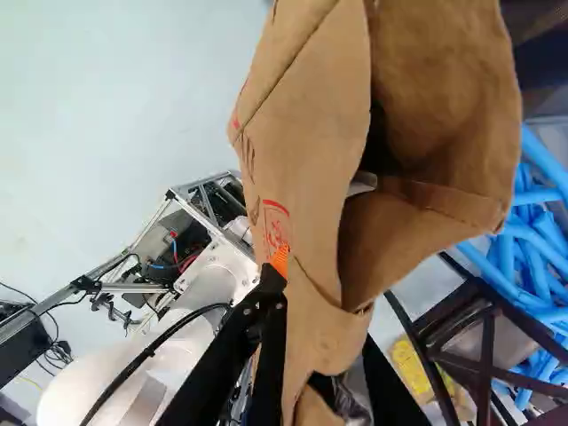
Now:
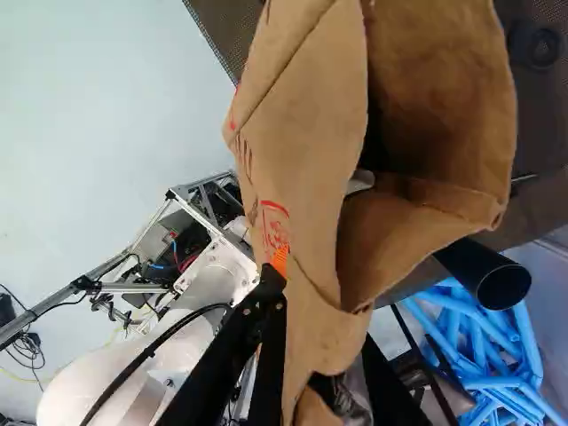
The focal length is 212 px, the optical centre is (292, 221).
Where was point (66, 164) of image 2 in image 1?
[71, 148]
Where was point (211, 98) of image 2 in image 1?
[205, 44]
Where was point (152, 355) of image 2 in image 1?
moved
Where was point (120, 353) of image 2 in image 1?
moved
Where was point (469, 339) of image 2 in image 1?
[527, 271]
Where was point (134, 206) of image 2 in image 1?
[144, 180]
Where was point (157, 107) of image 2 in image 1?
[152, 66]
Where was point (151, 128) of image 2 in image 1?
[149, 90]
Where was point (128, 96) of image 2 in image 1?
[122, 61]
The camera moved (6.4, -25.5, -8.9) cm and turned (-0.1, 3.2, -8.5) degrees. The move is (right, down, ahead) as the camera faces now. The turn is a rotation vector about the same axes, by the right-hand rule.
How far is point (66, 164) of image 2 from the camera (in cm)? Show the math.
Same point in image 1: (71, 148)
Lens distortion: too large to triangulate
Estimated depth: about 110.8 cm
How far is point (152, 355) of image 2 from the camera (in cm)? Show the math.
Same point in image 1: it moved, so can't triangulate
Estimated depth: about 36.2 cm
